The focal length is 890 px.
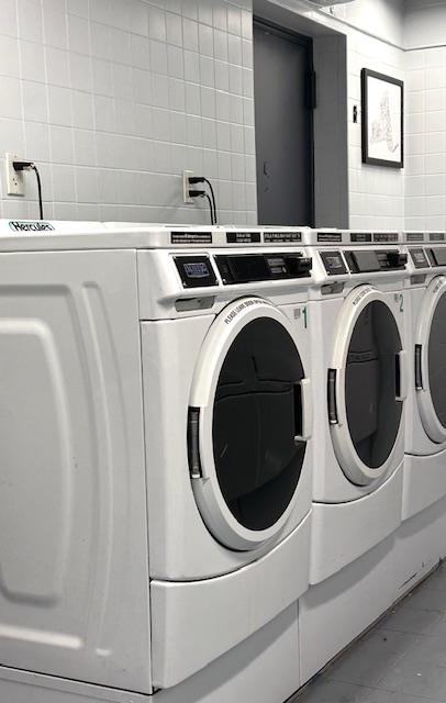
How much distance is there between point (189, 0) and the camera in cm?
370

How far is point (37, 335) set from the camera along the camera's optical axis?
1.82 metres

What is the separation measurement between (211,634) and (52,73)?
2.02 metres

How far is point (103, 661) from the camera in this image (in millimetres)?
1807

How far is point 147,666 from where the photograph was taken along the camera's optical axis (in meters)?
1.75

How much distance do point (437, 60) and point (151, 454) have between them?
4.82 meters

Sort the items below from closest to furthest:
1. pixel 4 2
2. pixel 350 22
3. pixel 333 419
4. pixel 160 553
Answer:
pixel 160 553
pixel 333 419
pixel 4 2
pixel 350 22

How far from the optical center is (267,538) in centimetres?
197

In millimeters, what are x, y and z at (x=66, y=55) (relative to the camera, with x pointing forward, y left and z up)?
(3078, 543, 1027)

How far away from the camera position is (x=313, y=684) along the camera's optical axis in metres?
2.36

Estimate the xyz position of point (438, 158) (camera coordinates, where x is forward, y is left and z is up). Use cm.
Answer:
(585, -142, 127)

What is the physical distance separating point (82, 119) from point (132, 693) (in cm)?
207

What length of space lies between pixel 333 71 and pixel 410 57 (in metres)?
0.99

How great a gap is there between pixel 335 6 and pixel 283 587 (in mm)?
3852

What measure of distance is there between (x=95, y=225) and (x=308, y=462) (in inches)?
44.6

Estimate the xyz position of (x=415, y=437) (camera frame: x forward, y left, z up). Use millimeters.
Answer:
(2881, -626, -280)

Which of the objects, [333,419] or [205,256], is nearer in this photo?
[205,256]

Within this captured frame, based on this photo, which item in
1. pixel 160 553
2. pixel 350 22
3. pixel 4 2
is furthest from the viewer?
pixel 350 22

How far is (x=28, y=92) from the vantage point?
293 cm

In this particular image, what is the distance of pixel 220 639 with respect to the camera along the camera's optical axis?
1870mm

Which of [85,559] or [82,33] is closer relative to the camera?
[85,559]

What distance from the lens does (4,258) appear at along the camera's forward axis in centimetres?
186

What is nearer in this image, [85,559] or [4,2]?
[85,559]
